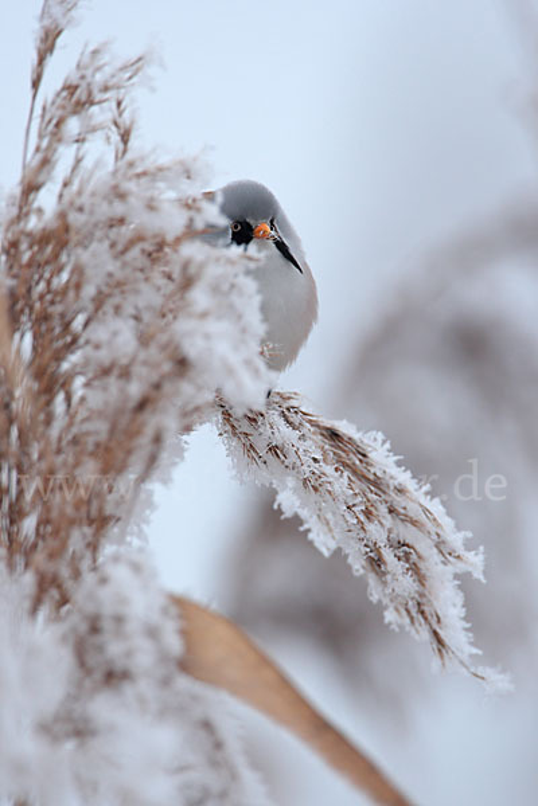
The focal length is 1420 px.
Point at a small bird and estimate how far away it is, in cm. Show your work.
Location: (273, 267)
Edge pixels: (245, 180), (295, 359)
Size in the image = √((295 - 245)² + (359 - 180)²) = 186 px
True size ≈ 6.5 cm
Distance = focal length · true size / size in the image = 1420 · 6.5 / 186 = 49.6 cm
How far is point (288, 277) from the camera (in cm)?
49.4
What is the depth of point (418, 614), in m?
0.329
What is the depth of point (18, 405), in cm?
29.8
